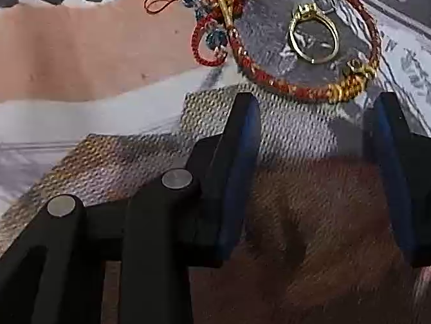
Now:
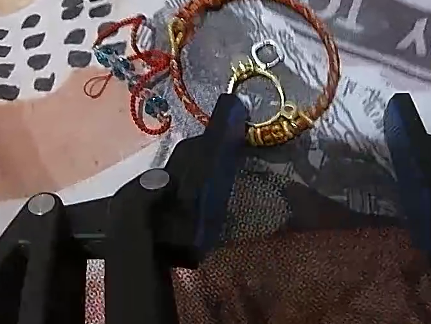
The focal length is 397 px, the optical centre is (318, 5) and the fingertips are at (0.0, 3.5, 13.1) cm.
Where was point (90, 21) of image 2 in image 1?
out of view
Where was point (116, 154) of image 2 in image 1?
[167, 71]
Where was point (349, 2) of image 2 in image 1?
out of view
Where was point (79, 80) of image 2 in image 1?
out of view
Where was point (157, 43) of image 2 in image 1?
out of view
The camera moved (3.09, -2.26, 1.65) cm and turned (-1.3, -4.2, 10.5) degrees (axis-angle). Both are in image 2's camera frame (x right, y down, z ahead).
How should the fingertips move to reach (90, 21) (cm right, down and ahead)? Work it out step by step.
In image 1: out of view, so can't triangulate
Depth ≈ 14.2 cm
Right of the camera ≈ -9.3 cm
Down from the camera ≈ 0.7 cm
Offset = (right, down, depth) − fingertips = (-9.3, 0.7, 14.2) − (0.0, 3.5, 13.1) = (-9.3, -2.8, 1.1) cm
Between the fingers? no
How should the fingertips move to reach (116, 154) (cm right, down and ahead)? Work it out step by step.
In image 1: (167, 71)
Lens distortion: too large to triangulate
Depth ≈ 11.5 cm
Right of the camera ≈ -6.8 cm
Down from the camera ≈ 5.0 cm
Offset = (right, down, depth) − fingertips = (-6.8, 5.0, 11.5) − (0.0, 3.5, 13.1) = (-6.8, 1.5, -1.6) cm
Between the fingers? no
